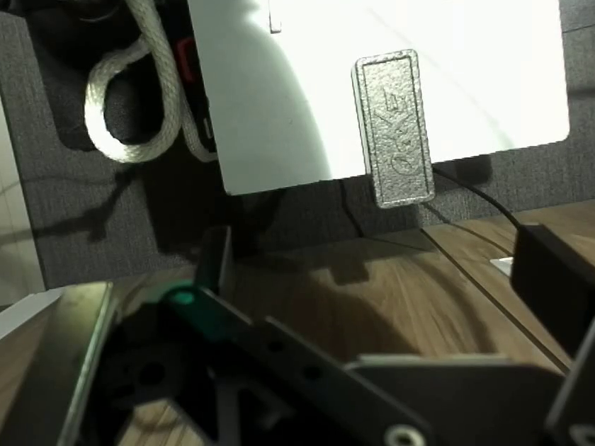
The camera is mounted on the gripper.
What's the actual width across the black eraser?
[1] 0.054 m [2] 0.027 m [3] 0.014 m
1
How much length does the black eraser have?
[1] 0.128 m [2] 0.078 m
1
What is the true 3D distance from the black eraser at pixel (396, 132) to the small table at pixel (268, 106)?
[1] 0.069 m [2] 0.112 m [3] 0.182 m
2
